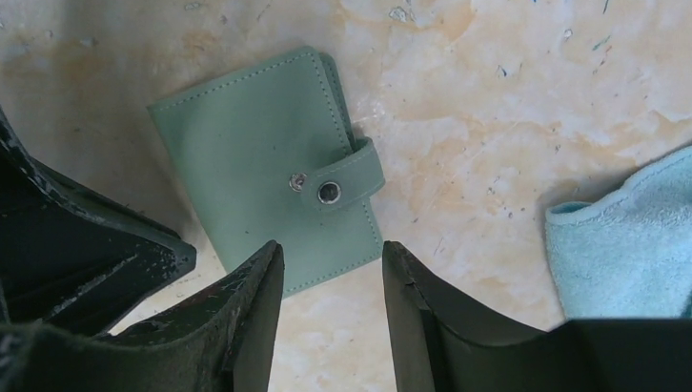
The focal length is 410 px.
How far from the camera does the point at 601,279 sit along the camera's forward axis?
0.768ft

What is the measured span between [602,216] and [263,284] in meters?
0.184

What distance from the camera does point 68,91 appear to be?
16.8cm

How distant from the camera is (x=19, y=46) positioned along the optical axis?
0.159m

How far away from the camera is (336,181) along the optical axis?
0.568ft

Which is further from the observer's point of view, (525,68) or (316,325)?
(316,325)

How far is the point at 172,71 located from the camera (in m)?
0.171

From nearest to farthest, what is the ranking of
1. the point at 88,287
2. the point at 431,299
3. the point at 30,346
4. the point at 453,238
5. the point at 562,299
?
the point at 30,346
the point at 431,299
the point at 88,287
the point at 453,238
the point at 562,299

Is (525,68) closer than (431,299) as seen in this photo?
No

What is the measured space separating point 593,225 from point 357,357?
5.90 inches

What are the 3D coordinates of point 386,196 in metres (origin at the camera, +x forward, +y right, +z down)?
(0.211, 0.021, 0.000)

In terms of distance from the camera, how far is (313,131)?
0.176 meters

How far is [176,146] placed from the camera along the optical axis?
17.2 cm

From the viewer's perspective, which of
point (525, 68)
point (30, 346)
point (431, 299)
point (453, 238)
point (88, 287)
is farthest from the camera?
point (453, 238)

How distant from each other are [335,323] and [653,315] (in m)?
0.199

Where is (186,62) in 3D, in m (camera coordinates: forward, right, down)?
(0.171, -0.067, -0.056)

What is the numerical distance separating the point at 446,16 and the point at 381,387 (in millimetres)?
218

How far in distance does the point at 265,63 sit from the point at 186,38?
34mm

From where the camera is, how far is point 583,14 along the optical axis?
0.192 meters

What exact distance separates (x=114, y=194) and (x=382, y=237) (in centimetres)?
13.2

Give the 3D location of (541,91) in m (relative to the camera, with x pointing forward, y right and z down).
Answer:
(0.203, 0.097, -0.052)

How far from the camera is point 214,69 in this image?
0.571 feet

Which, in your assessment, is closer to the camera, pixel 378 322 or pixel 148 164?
pixel 148 164
